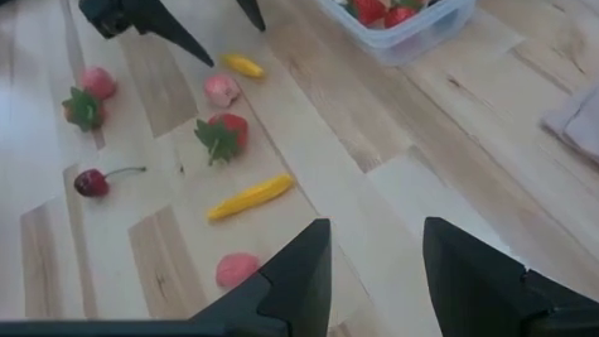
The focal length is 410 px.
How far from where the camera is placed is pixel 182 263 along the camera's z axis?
1.001ft

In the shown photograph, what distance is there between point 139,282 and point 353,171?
6.84 inches

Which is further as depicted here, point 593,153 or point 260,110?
point 260,110

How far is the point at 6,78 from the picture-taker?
0.506 metres

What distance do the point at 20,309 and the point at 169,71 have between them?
239 millimetres

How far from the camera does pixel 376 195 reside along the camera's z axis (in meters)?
0.287

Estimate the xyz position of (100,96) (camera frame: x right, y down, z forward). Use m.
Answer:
(-0.193, -0.070, 0.419)

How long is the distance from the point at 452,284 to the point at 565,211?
0.679 feet

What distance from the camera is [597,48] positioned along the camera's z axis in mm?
294

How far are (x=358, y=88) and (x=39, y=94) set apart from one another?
13.99 inches

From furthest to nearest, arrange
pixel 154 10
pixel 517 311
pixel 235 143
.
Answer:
pixel 154 10
pixel 235 143
pixel 517 311

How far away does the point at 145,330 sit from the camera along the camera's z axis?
3.7 cm

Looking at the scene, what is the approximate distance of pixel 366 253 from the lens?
267 millimetres

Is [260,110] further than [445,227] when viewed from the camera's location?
Yes

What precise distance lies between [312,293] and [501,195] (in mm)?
228

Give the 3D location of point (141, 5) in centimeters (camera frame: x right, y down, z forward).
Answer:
(-13.0, -13.5, 35.1)

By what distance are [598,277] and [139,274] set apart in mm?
300

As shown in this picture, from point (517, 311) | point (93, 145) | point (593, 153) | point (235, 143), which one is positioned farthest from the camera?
point (93, 145)

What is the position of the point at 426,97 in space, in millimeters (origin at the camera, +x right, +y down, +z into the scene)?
(101, -56, 317)

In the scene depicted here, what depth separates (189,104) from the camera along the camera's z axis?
0.393 meters

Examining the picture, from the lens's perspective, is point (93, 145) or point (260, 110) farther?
point (93, 145)

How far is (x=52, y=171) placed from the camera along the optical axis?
1.307 feet

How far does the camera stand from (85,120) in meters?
0.394
